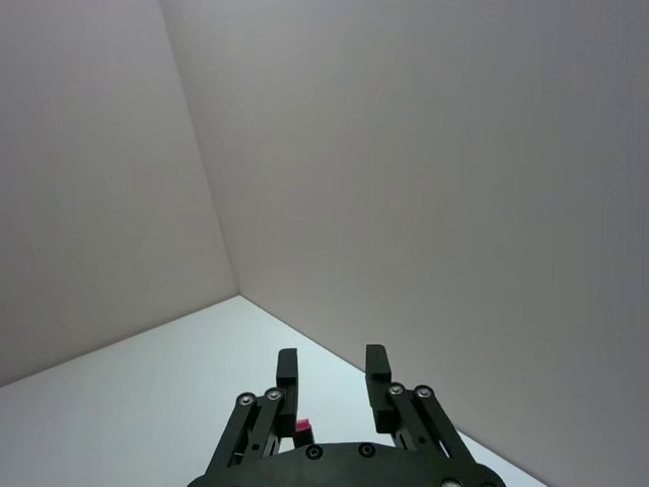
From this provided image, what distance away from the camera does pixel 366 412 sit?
1.567ft

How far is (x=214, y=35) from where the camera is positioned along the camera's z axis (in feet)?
1.99

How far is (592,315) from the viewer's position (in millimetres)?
271

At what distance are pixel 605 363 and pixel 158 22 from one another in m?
0.86

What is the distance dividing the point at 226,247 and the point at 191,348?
0.26 metres

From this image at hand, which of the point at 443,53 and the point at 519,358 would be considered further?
the point at 519,358

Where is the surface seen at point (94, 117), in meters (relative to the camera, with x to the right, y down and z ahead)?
(-0.414, -0.231, 0.721)

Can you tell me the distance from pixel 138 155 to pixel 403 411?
781mm

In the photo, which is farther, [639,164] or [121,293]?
[121,293]

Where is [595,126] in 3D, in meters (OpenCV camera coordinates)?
(0.161, -0.069, 0.233)

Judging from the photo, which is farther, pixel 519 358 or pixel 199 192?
pixel 199 192

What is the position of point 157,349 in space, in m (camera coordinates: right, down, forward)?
(-0.309, 0.198, 0.748)

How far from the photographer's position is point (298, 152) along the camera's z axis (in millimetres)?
519

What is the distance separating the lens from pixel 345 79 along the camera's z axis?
400 millimetres

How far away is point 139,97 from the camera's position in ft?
2.47

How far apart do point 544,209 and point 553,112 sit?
0.07 m

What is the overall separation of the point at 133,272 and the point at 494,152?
73.5cm

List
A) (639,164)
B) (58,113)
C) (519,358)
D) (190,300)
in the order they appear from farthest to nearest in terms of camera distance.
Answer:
(190,300) → (58,113) → (519,358) → (639,164)

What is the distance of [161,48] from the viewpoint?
0.76 m

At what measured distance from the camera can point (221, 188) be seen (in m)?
0.80

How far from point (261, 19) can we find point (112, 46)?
0.39 meters

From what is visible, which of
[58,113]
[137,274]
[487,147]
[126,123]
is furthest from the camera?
[137,274]

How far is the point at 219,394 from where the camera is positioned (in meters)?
0.57
